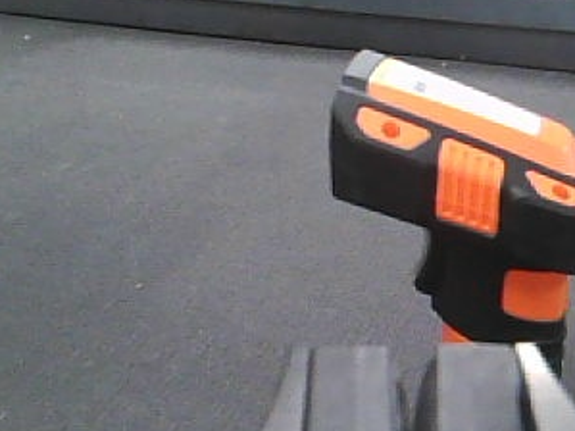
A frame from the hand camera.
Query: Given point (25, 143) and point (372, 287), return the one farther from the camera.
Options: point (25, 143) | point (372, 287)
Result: point (25, 143)
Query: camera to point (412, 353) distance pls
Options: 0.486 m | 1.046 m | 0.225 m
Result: 0.486 m
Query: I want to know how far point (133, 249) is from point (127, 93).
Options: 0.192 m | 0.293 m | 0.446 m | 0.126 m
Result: 0.293 m
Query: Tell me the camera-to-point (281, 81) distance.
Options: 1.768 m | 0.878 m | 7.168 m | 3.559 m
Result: 0.878 m
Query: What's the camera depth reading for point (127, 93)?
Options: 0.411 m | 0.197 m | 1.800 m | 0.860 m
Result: 0.860 m
